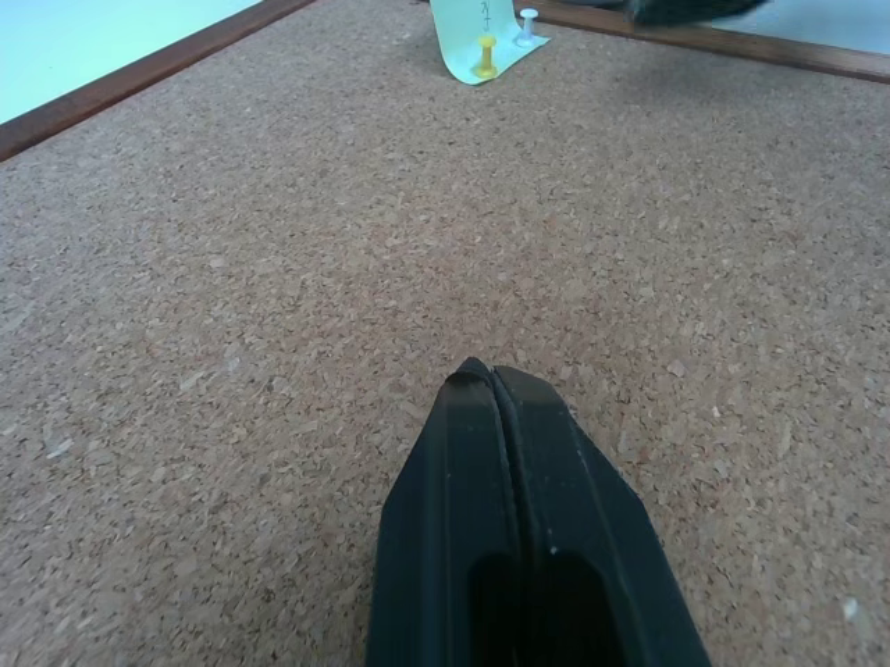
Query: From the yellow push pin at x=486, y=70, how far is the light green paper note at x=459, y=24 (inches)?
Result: about 0.8 inches
